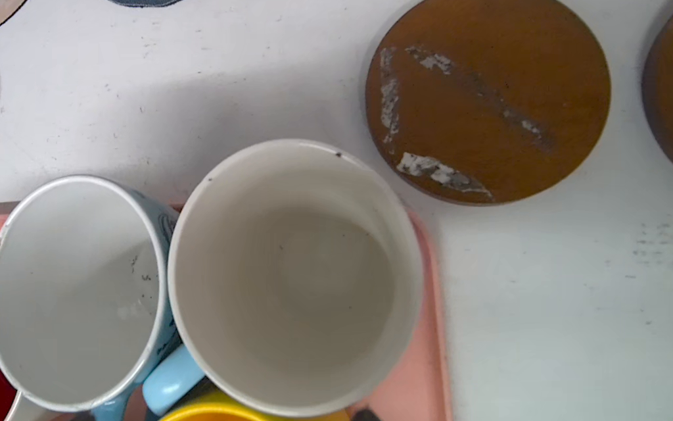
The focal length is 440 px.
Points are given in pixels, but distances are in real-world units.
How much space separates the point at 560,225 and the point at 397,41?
116mm

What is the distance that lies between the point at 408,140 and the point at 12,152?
26.8 cm

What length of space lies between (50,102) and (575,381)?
1.114ft

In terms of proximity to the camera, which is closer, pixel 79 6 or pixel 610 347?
pixel 610 347

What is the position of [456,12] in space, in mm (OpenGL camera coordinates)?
(60, 99, -253)

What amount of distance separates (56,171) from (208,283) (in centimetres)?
18.1

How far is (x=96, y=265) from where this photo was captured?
0.212 metres

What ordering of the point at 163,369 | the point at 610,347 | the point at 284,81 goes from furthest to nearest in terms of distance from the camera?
the point at 284,81
the point at 610,347
the point at 163,369

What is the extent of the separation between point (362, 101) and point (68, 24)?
0.219 meters

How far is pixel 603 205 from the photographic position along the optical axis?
0.250 metres

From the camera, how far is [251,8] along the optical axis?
10.73 inches

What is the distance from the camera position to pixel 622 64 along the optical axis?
0.841 ft

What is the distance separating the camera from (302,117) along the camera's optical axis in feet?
0.862

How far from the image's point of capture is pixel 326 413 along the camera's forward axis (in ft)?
0.461

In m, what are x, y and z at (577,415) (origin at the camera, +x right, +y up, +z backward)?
(0.102, -0.085, -0.240)

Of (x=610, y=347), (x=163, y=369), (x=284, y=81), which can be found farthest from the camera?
(x=284, y=81)

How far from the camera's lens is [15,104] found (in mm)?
277

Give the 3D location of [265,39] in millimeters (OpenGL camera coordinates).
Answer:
(-45, 100, -270)

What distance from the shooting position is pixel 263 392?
14.7 cm

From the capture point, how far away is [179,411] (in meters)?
0.149

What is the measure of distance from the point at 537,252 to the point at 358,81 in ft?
0.397

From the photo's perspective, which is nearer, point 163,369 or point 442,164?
point 163,369

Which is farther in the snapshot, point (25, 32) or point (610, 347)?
point (25, 32)
